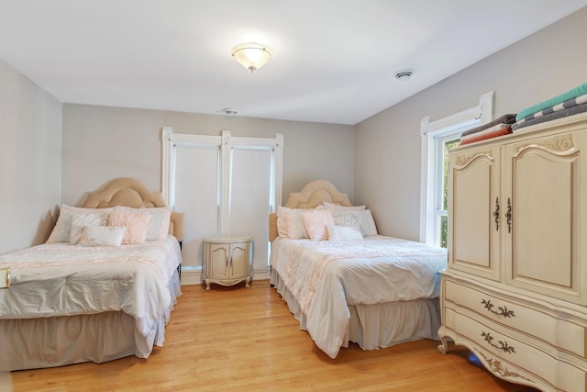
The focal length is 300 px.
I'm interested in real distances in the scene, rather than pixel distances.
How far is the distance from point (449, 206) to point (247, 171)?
9.21 ft

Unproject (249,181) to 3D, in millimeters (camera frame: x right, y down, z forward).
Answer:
(-635, -214, 4305)

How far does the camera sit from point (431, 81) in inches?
115

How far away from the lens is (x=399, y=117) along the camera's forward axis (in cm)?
359

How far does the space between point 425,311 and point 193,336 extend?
1.96 metres

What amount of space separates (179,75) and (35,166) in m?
1.84

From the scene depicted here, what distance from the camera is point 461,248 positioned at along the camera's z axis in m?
2.11

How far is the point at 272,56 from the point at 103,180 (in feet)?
9.24

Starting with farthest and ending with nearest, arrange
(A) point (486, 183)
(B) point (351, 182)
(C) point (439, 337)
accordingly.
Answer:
(B) point (351, 182) → (C) point (439, 337) → (A) point (486, 183)

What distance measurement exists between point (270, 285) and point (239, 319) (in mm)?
1142

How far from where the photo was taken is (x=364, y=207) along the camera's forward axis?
13.7ft

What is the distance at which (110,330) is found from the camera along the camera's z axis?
212 cm

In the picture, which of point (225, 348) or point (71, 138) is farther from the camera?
point (71, 138)

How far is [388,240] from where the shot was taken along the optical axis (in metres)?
3.31

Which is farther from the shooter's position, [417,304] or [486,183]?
[417,304]

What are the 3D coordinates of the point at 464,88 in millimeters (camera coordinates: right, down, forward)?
(1536, -964, 2652)

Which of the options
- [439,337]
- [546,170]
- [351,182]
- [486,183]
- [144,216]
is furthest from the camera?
[351,182]

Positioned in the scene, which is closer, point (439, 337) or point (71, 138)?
point (439, 337)

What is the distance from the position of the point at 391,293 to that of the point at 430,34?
6.25ft

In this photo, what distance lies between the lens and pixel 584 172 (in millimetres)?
1383

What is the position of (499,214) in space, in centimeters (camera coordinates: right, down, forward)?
(126, 11, 181)

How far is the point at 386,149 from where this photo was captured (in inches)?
152

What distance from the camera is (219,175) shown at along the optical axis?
4195 mm
